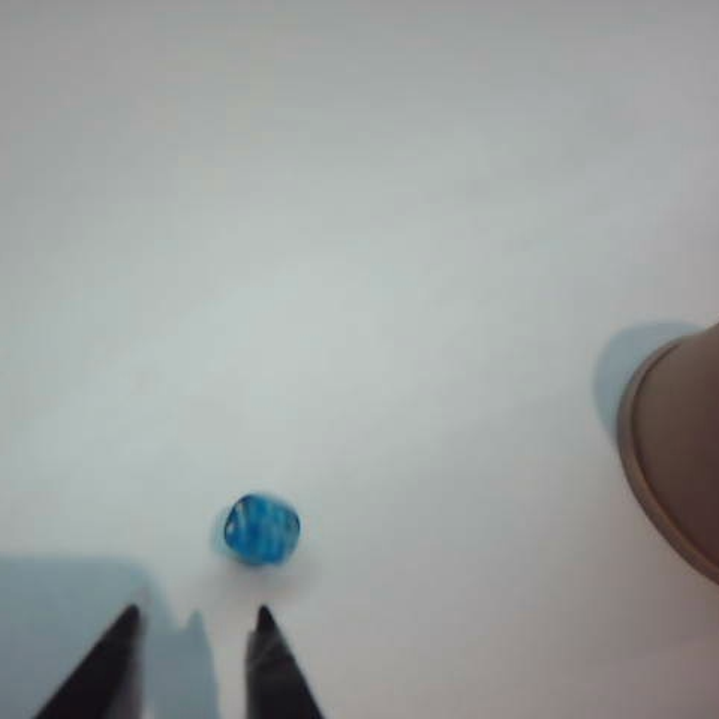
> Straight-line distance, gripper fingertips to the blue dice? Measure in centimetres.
5 centimetres
